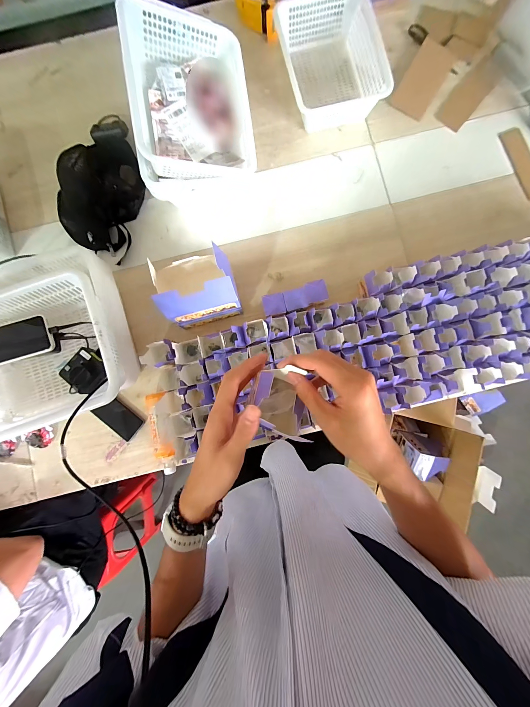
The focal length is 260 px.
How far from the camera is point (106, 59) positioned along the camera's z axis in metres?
0.840

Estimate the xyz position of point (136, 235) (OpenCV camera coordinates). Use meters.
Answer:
(-0.394, -0.361, 0.796)

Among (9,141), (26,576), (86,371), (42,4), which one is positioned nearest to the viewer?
(86,371)

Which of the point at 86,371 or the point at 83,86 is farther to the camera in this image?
the point at 83,86

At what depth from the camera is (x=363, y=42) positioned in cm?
78.6

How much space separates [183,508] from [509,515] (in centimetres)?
211.8

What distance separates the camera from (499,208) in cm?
77.3

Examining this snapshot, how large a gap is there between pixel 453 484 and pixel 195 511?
48.55 inches

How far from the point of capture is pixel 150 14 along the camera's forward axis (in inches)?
22.81

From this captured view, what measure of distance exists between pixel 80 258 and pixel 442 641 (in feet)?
2.802

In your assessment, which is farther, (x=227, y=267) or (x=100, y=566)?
(x=100, y=566)

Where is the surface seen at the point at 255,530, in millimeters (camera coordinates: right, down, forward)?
(-14, 272, 400)

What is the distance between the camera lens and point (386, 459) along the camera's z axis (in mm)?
252

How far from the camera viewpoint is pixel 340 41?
836 millimetres

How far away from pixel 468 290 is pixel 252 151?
65.4cm

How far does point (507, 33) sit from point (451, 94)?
0.251m

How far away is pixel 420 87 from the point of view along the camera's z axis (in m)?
0.805

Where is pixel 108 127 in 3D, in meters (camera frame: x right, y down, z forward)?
(-0.469, -0.678, 0.781)

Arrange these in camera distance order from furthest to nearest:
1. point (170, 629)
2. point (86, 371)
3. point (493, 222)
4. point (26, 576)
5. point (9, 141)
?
point (9, 141) > point (493, 222) > point (26, 576) > point (86, 371) > point (170, 629)

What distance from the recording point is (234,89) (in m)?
0.636

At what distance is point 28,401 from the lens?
59.2 centimetres

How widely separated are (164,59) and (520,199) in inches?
41.76
